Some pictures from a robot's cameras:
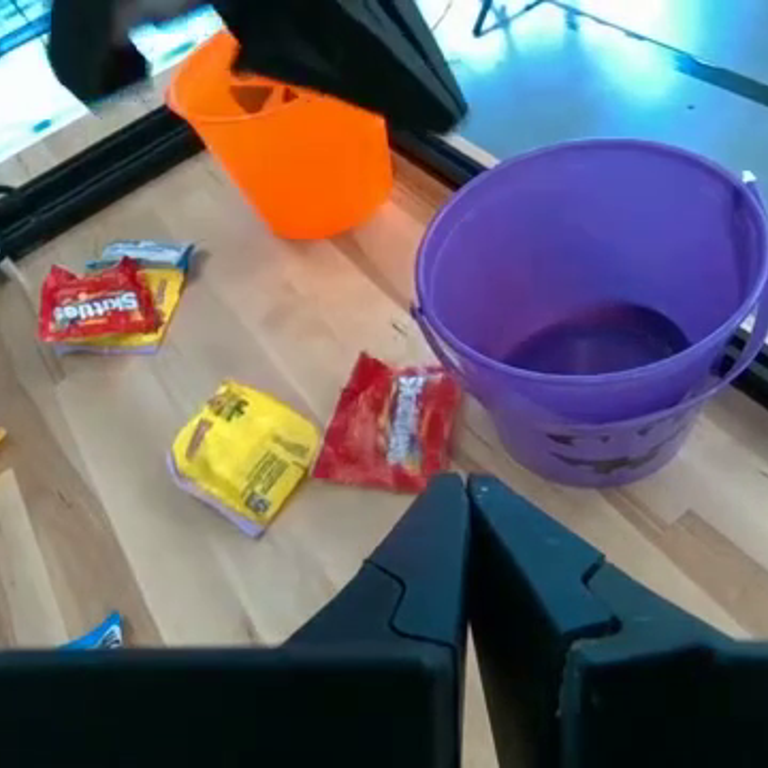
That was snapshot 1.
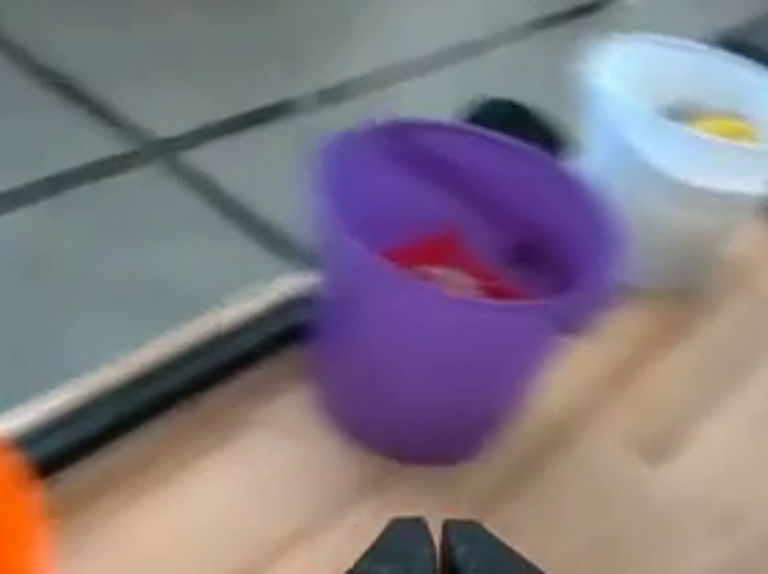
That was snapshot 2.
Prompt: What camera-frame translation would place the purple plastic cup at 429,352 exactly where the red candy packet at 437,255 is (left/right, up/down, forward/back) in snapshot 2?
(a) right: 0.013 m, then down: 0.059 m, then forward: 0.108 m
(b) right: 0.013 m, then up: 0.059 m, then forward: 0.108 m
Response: b

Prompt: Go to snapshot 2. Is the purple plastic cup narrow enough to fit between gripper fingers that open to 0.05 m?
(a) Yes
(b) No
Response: b

